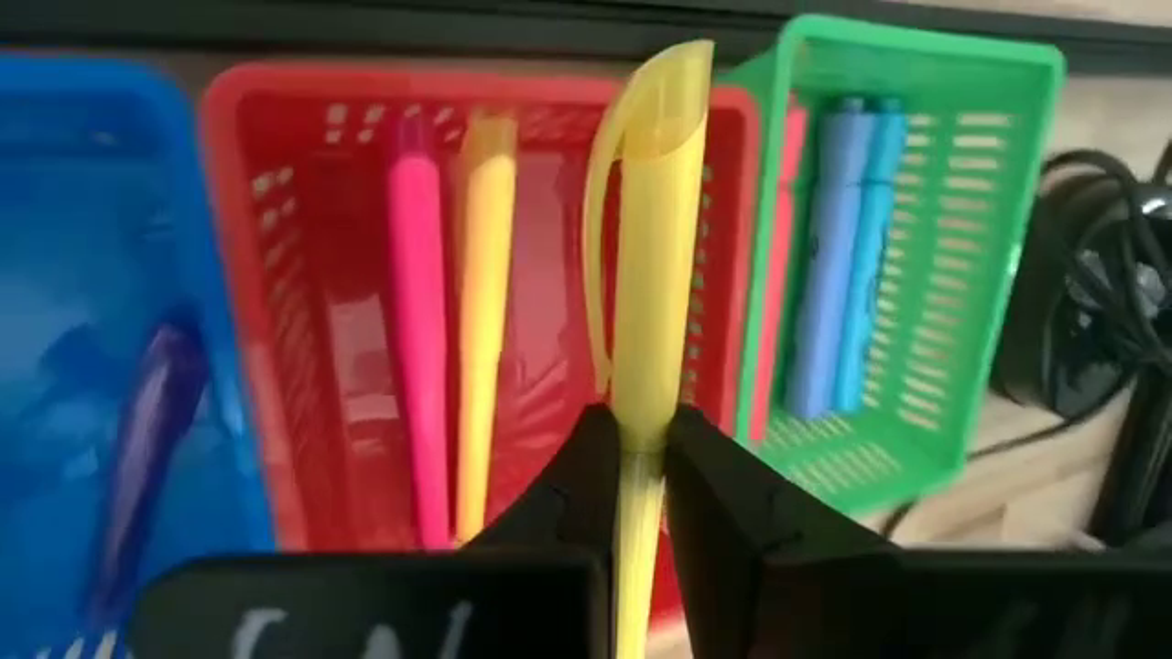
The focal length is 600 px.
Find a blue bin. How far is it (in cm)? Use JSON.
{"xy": [107, 237], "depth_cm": 13.5}
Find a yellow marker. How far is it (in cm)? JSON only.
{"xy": [656, 116], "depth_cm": 7.9}
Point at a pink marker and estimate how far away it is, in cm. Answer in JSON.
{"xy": [412, 174], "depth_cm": 12.4}
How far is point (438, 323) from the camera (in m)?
0.145
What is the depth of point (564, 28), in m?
0.158
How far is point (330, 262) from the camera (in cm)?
15.7
